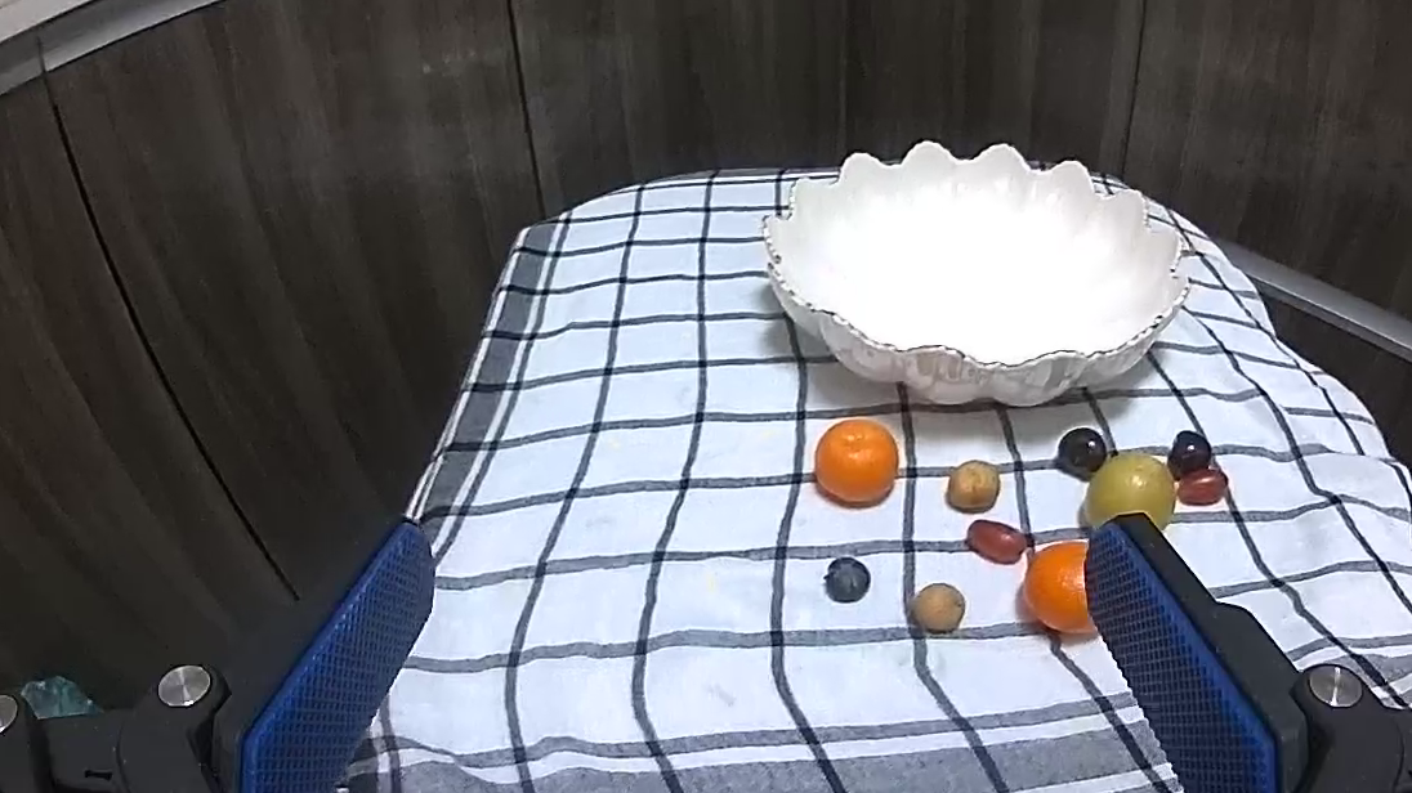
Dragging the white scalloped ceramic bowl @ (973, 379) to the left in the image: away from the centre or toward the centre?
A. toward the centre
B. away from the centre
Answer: A
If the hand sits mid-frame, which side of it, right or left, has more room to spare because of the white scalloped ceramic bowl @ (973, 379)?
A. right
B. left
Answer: B
